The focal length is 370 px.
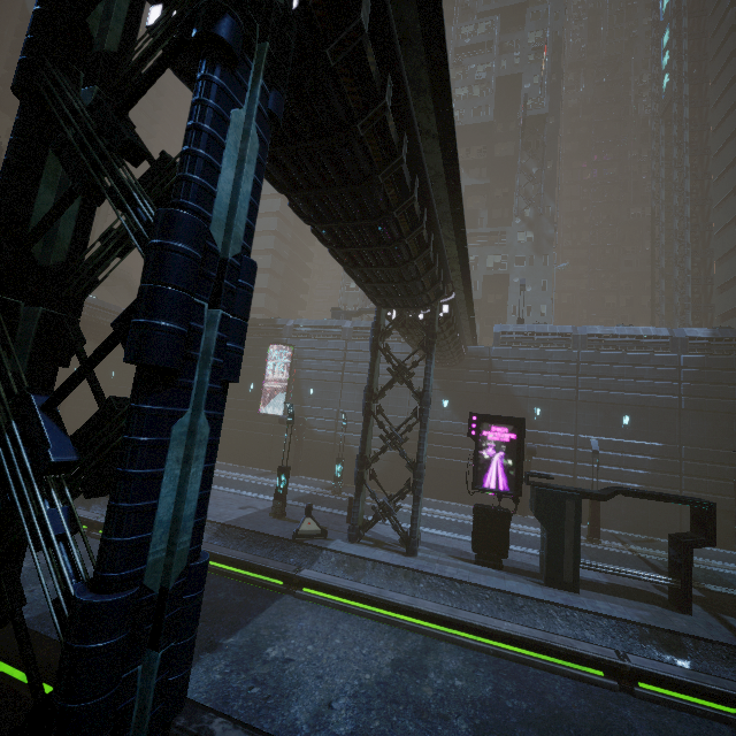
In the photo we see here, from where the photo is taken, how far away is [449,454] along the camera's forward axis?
2795 centimetres

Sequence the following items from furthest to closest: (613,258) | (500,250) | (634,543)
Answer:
(613,258) > (500,250) > (634,543)

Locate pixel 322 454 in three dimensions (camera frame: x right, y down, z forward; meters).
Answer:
(-3.86, 7.38, 31.27)

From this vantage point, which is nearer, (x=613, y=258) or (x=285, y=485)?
(x=285, y=485)

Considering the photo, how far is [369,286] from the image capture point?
45.4 ft

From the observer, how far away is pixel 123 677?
2803 mm

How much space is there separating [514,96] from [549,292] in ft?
87.4

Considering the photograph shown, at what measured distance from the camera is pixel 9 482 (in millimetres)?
3146

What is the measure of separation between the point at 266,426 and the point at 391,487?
12.5 metres

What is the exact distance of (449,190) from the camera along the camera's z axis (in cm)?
1076

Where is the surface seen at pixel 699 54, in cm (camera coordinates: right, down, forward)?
(3809, -3598, 4225)

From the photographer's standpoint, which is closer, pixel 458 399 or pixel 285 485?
pixel 285 485

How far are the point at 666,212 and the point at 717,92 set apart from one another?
474 inches

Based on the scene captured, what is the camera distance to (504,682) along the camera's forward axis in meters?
9.56

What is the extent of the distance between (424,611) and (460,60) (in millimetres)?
58779

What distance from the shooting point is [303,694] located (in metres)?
8.38

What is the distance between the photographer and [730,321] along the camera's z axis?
34938 mm

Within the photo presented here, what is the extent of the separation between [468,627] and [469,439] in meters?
17.3

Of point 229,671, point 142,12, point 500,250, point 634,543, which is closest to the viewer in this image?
point 142,12

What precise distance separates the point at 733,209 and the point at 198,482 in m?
51.8

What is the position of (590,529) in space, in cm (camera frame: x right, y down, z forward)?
(1234, 896, 2041)

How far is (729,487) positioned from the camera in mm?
22609

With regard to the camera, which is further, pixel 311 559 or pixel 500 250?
pixel 500 250
